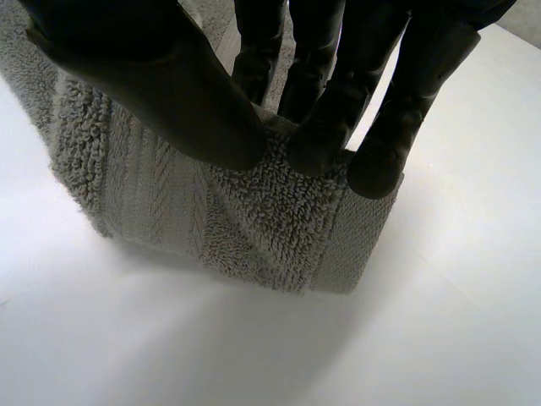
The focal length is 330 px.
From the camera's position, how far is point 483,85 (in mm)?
371

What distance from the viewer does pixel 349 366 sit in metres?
0.148

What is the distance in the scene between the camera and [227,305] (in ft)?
0.488

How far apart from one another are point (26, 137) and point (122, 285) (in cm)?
10.1

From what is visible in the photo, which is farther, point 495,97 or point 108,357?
point 495,97

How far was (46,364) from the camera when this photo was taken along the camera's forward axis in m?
0.123

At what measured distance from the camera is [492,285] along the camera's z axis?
0.644ft

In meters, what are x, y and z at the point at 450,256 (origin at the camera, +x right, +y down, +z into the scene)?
(0.111, 0.034, 0.201)

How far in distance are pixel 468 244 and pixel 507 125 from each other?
18.8 centimetres

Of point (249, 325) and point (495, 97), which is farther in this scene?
point (495, 97)

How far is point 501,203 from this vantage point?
0.247m

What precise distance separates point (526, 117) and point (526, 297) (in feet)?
0.792

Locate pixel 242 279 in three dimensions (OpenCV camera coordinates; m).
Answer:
(-0.011, 0.036, 0.150)

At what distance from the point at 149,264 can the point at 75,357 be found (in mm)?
44

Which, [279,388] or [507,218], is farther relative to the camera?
[507,218]

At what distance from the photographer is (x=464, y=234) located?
0.708 ft

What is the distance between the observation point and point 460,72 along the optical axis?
1.233 feet
